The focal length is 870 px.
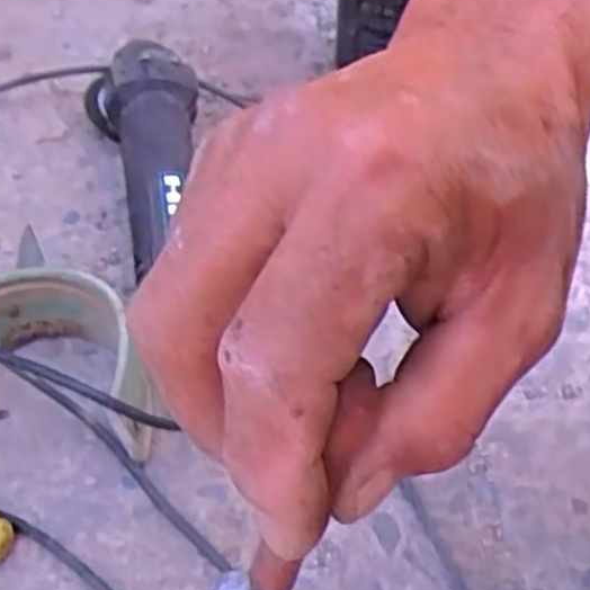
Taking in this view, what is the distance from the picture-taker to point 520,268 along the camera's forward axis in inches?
7.52

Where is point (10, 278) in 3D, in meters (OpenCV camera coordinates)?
(-0.190, -0.011, 0.576)

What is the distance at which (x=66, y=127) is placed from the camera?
77.4 cm

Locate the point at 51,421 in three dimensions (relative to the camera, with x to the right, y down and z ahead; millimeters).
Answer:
(-164, 85, 579)

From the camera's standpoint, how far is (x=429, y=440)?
0.193 meters

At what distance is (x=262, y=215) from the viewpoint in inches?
6.98

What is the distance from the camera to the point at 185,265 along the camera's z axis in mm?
176

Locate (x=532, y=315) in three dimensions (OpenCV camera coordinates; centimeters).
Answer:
(5.2, 0.5, 19.4)

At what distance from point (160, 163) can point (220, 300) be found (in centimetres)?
48.4

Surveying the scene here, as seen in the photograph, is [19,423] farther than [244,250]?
Yes

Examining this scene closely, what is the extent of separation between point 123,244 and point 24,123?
0.187 metres

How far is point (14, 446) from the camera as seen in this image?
0.568m

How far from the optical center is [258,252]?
0.585 ft

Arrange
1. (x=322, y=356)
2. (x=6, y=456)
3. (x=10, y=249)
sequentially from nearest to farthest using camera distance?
(x=322, y=356) < (x=6, y=456) < (x=10, y=249)

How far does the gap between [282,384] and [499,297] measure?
0.058 meters

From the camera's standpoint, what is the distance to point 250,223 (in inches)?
6.96

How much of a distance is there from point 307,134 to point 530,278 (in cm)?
5.9

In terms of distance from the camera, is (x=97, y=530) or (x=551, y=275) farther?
(x=97, y=530)

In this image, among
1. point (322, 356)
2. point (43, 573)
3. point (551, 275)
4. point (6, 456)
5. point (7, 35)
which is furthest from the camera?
point (7, 35)

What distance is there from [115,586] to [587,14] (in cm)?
41.4

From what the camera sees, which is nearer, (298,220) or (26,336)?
(298,220)

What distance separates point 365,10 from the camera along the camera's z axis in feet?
2.351
